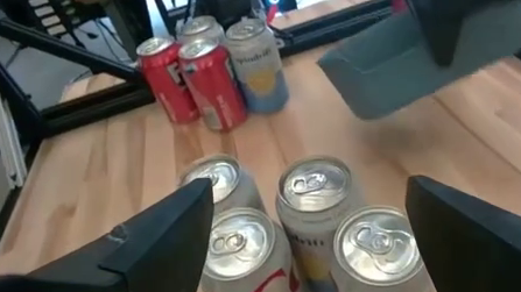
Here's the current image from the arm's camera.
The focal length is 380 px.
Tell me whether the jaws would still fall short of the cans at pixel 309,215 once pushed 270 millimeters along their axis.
no

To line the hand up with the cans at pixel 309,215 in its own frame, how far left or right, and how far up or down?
5 millimeters right and 80 millimeters down

